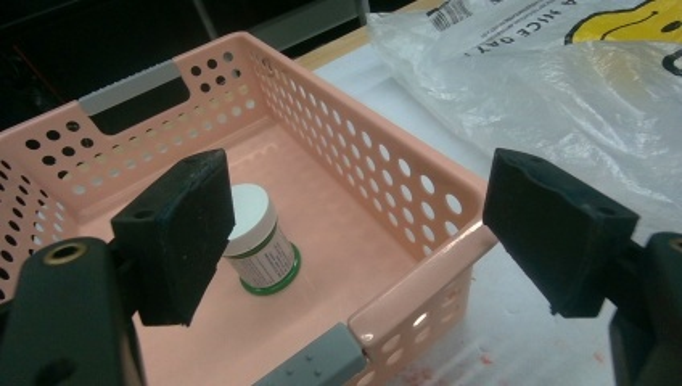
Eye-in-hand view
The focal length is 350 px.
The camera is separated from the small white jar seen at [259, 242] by 17.5cm.
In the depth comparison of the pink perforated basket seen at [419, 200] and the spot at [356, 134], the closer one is the pink perforated basket seen at [419, 200].
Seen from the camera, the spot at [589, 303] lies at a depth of 7.1cm.
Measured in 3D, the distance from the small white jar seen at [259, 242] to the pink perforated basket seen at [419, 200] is 8.1cm.
